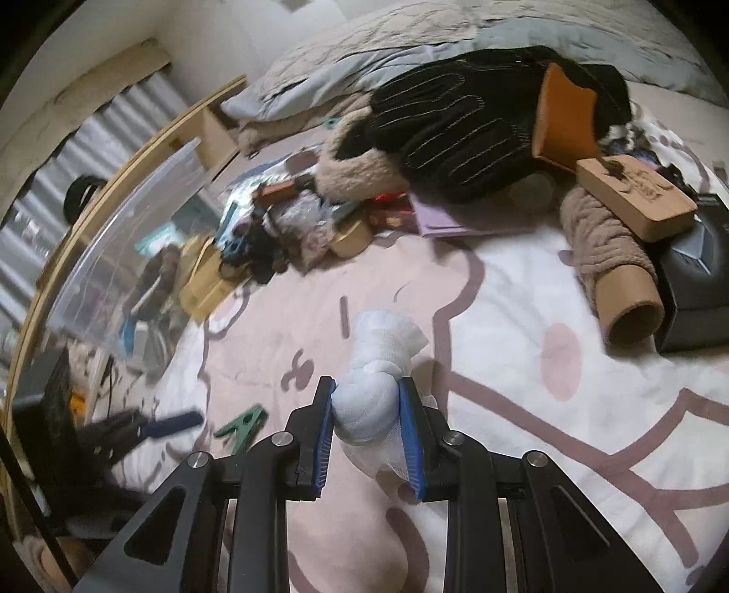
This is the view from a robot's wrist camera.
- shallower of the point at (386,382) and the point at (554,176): the point at (386,382)
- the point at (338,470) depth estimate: 153 mm
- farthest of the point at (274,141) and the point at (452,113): the point at (274,141)
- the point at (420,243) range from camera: 224 mm
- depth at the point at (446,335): 172 mm
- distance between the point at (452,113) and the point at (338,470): 252 mm
